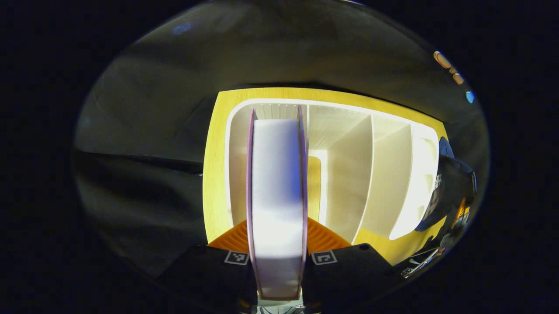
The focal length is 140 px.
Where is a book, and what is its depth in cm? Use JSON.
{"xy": [277, 205], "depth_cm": 9.0}
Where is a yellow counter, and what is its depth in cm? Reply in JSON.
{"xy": [214, 174], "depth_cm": 33.6}
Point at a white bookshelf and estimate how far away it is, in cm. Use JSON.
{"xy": [384, 174], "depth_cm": 24.1}
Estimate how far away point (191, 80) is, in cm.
22.1
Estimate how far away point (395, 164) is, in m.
0.202
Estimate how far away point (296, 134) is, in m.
0.107
